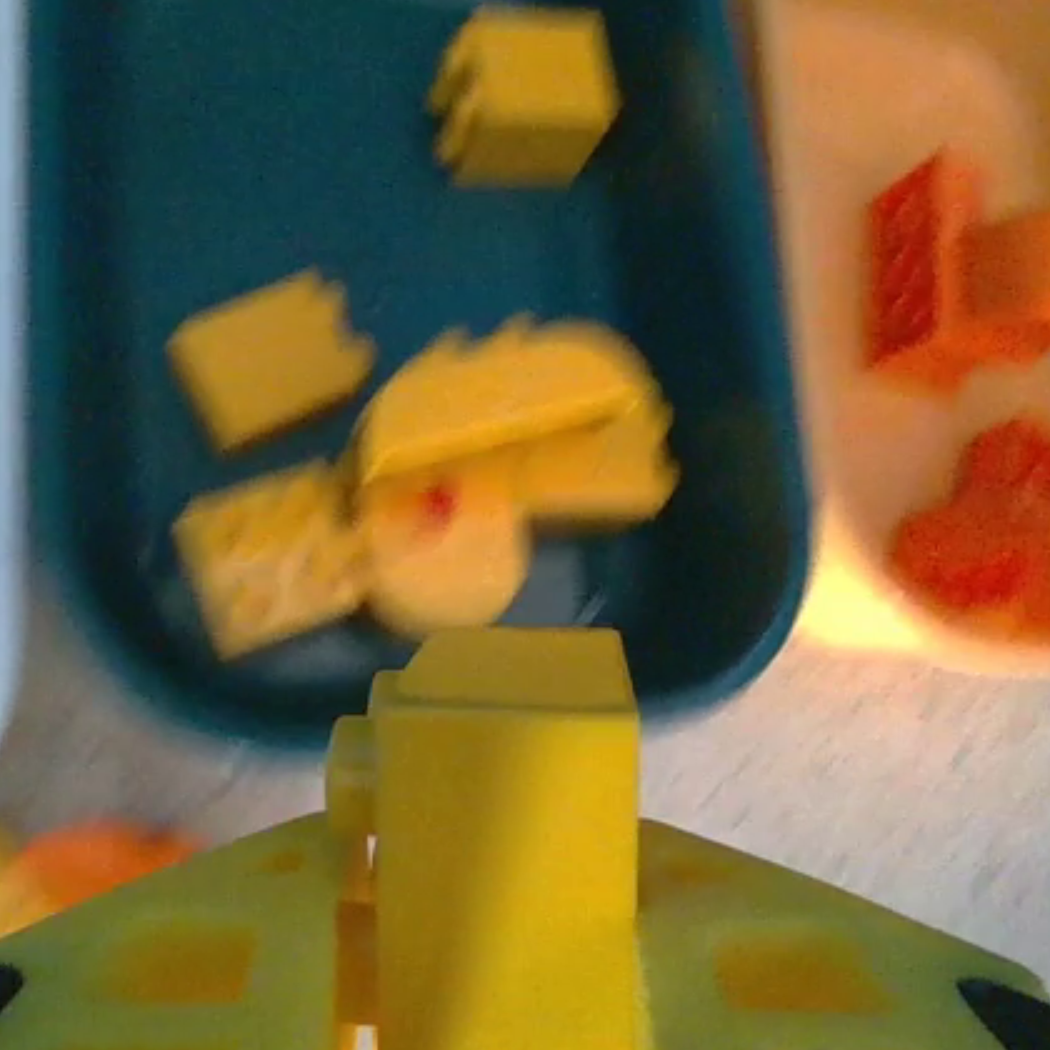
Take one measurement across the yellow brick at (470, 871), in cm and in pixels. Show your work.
Real size ≈ 1.9 cm
Edges: (373, 871), (636, 871)
Size in pixels = 636 − 373 = 263 px
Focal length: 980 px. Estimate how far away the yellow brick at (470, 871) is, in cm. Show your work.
Distance from the camera = focal length × real size / size in pixels = 980 × 1.9 / 263 = 7.1 cm
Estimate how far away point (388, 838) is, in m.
0.070
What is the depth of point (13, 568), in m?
0.170
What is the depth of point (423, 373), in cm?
20.1
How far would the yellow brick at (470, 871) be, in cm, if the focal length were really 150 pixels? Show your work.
Distance from the camera = focal length × real size / size in pixels = 150 × 1.9 / 263 = 1.1 cm
